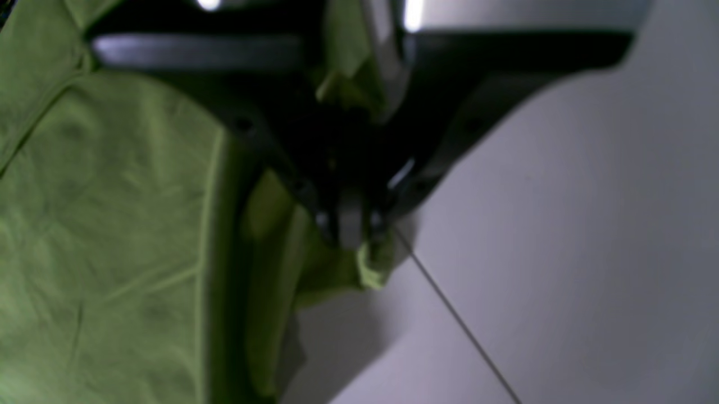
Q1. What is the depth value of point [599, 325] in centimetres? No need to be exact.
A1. Point [599, 325] sits about 11 cm away.

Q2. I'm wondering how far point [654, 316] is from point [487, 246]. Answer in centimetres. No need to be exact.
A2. 6 cm

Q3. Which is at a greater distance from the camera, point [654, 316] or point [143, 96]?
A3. I think point [143, 96].

